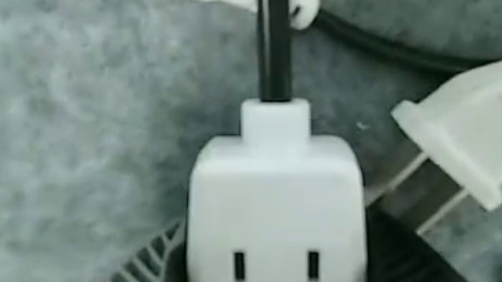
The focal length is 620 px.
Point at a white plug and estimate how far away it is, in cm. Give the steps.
Pixel: (277, 257)
Edges: (187, 265), (365, 265)
Size in the image = 365 − 187 = 178 px
True size ≈ 2.9 cm
Depth = focal length × true size ÷ size in the image = 620 × 2.9 ÷ 178 = 10.1 cm
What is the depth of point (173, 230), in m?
0.110
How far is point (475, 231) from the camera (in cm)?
12.7
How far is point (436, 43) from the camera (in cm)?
11.7
